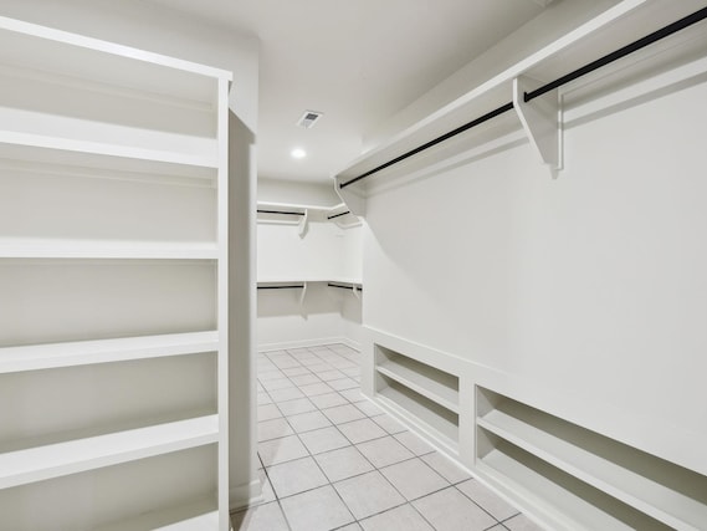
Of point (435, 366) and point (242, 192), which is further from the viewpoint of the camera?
point (435, 366)

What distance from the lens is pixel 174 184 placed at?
1588mm

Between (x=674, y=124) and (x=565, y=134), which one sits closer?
(x=674, y=124)

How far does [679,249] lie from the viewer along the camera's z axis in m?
1.23

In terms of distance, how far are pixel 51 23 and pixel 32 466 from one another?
1.79 metres

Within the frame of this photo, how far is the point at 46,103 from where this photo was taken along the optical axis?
1.35 m

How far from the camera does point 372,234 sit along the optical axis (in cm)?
308

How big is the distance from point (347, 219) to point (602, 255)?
395 centimetres

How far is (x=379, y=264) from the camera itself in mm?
2983

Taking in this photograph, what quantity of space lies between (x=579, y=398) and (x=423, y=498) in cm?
96

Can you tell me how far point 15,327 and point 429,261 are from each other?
7.36 ft

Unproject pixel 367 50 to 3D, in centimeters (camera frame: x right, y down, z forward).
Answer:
(8, -127, 197)

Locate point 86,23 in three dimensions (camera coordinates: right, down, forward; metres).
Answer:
(-1.20, -1.09, 1.43)

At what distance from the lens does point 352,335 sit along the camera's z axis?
5149mm

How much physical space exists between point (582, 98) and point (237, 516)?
2562 millimetres

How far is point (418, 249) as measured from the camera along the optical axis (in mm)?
2513

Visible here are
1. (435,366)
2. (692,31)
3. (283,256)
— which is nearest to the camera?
(692,31)

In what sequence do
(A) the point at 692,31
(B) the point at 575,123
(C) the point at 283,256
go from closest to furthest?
1. (A) the point at 692,31
2. (B) the point at 575,123
3. (C) the point at 283,256

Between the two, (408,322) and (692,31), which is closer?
(692,31)

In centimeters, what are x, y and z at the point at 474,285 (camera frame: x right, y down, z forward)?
(72, 12, 205)

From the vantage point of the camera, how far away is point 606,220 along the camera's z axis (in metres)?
1.43

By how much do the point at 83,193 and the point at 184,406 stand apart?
109 centimetres

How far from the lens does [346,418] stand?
272 centimetres
